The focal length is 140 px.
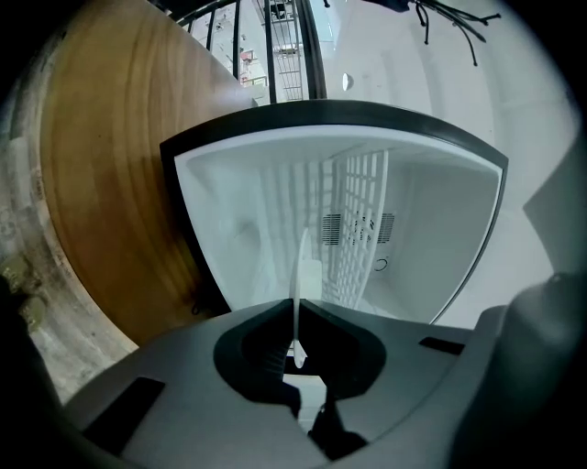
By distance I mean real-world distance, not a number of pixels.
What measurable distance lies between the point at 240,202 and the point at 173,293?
0.177m

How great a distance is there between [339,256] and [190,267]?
13.23 inches

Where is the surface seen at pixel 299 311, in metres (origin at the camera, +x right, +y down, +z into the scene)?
(0.004, 0.059, 0.096)

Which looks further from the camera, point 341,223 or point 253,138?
point 341,223

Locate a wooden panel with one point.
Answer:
[111,184]

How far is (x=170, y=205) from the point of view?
0.456 feet

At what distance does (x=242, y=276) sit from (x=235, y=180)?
0.543 feet

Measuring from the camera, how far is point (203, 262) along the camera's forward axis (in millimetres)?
152

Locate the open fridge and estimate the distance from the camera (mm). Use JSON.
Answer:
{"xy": [339, 212], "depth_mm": 323}

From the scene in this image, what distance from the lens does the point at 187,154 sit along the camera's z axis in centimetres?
10.1

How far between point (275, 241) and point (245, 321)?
309 millimetres

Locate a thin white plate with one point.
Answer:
(300, 276)

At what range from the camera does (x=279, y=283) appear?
43.0 centimetres

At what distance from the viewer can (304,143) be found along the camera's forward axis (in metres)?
0.114

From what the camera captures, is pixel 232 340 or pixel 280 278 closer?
pixel 232 340

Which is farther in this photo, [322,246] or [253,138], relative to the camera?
[322,246]

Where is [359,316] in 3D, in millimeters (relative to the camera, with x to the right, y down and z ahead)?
(40, 50, 72)

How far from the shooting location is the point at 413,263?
28.8 cm

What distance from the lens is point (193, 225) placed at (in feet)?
0.431

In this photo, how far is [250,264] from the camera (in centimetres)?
27.1
